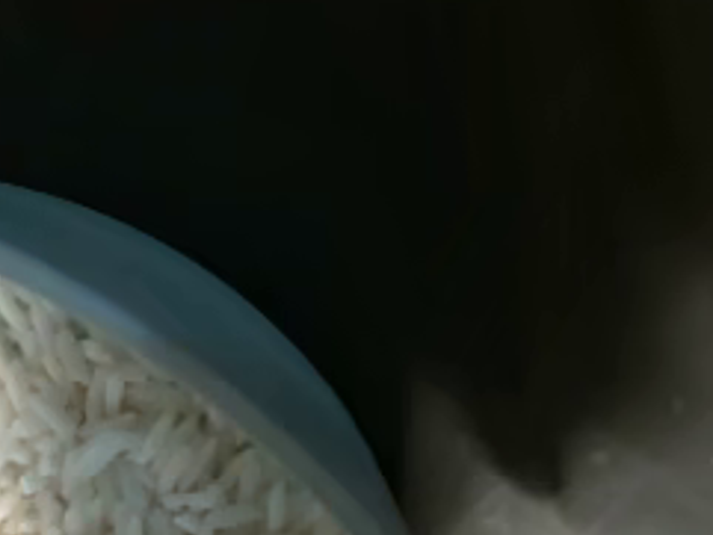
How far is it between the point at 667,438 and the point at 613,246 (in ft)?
0.078

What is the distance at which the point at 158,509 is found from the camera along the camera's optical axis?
0.102 m

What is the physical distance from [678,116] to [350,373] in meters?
0.044

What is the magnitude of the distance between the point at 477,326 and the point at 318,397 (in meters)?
0.019

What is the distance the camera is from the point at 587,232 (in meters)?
0.100

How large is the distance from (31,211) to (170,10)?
0.024m

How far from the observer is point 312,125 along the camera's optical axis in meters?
0.099

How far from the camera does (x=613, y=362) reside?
0.104 m

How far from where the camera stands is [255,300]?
104 millimetres

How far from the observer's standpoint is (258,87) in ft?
0.324

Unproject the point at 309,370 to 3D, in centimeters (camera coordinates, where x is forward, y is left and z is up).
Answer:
(10.3, 0.5, -1.1)

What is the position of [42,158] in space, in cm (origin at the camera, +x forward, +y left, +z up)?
(10.2, 3.2, 1.1)

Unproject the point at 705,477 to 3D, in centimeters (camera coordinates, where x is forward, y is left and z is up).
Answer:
(10.7, -4.0, -2.4)

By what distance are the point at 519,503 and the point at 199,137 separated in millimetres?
54

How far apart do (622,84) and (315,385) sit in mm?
44

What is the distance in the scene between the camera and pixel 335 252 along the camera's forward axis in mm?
103

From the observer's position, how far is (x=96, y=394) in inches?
4.01

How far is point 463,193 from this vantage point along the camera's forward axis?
0.328 feet
